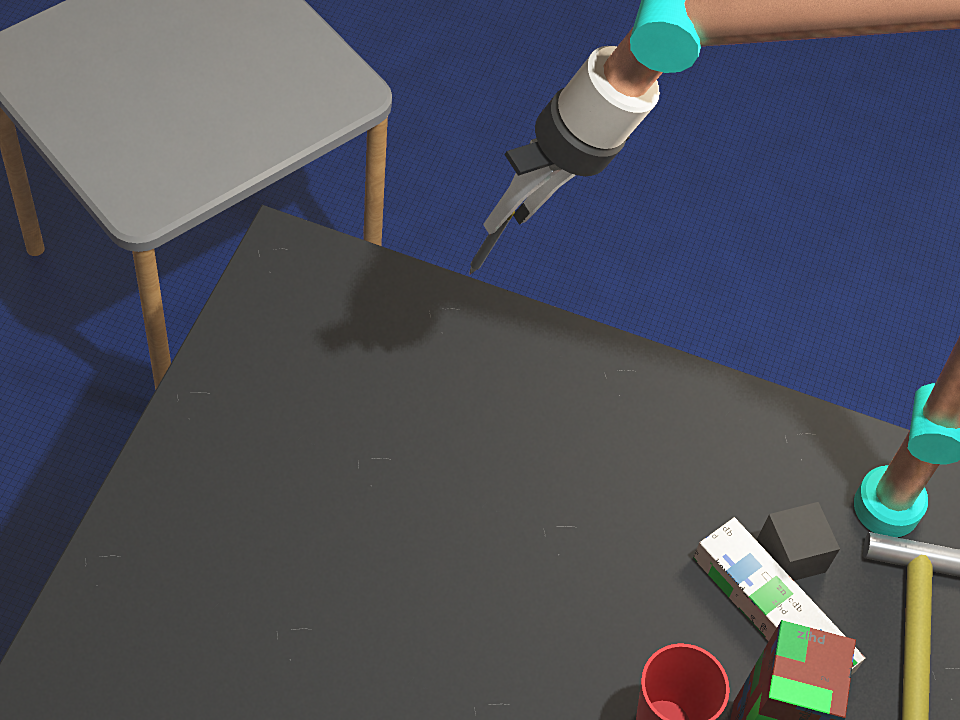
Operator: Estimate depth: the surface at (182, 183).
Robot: 2.11 meters.
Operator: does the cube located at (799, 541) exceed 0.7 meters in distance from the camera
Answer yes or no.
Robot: Yes.
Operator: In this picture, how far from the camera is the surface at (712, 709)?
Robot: 1.49 meters.
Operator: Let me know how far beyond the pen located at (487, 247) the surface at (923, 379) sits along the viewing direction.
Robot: 1.10 meters.
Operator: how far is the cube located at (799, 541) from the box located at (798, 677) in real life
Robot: 0.25 meters.
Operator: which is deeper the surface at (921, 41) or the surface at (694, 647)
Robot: The surface at (921, 41).
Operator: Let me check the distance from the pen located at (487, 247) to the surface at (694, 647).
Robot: 0.41 meters.
